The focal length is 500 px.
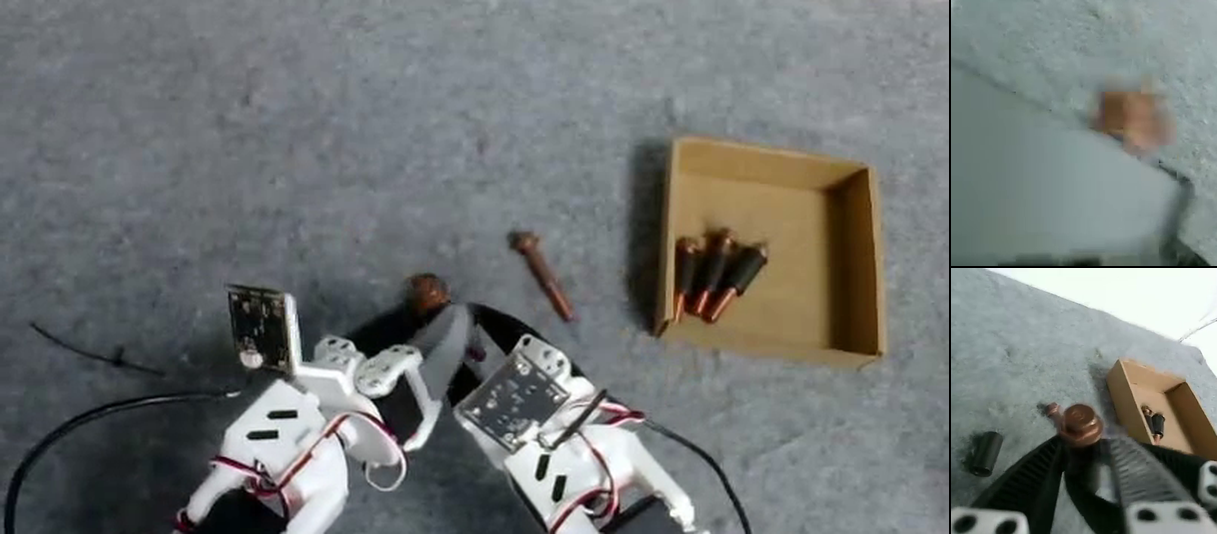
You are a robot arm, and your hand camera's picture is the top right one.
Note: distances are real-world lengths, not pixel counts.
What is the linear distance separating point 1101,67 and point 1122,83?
1.8cm

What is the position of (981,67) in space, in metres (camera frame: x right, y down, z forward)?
(-0.059, -0.038, 0.302)

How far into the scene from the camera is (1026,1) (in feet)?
1.208

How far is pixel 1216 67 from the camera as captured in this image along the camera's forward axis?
0.389 m

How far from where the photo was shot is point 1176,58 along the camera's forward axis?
0.379m

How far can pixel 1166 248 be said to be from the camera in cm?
11.6

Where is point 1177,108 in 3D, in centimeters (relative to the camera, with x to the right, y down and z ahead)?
(6.2, -1.6, 33.4)

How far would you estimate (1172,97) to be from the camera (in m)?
0.341

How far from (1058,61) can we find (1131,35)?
7.9 cm

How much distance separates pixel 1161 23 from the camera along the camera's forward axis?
41.0 centimetres

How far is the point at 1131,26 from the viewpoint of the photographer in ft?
1.284

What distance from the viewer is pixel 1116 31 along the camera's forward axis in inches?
14.92

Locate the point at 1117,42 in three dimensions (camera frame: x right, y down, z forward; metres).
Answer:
(0.025, -0.066, 0.368)

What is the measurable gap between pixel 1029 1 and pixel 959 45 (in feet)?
0.266

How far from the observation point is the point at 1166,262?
0.114 meters
